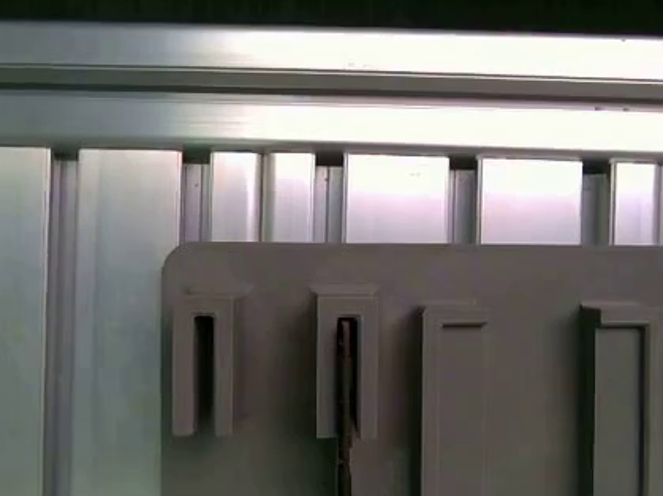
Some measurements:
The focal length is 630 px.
Q: How far apart, point to point, are the spot at column 206, row 79 and the matte grey moulded tray at column 510, row 275 (centimetres)?
A: 10.5
Q: The spot at column 215, row 329 and the spot at column 312, row 193: which is further from the camera?
A: spot at column 312, row 193
Q: What's the depth to the matte grey moulded tray at column 510, row 275 (centimetres)?
A: 18.1
Q: What's the camera depth reading for the spot at column 113, row 5 (centimetres)?
A: 100.2
Q: the depth at the spot at column 605, row 427 (centimetres)?
A: 17.1
Q: What's the depth to the spot at column 206, row 79 (centimetres)?
A: 18.6
Q: Please give distance of the spot at column 215, row 329 from the spot at column 507, row 492. Answer in centimetres.
A: 9.6
